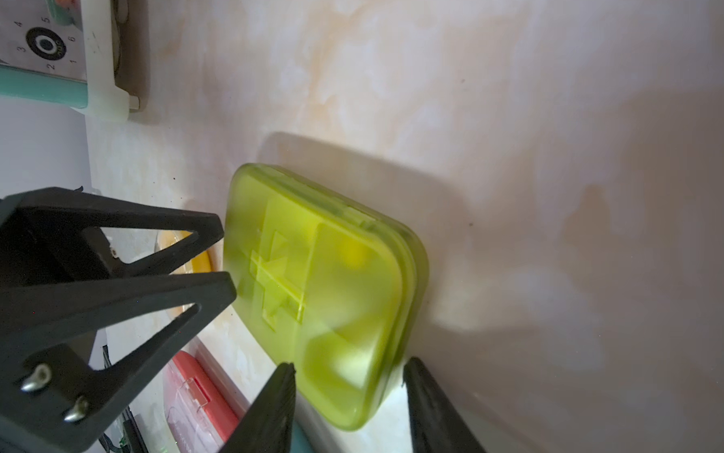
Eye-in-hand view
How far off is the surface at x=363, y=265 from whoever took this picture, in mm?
86

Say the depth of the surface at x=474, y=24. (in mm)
77

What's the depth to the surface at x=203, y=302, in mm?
122

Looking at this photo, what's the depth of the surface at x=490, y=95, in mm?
77

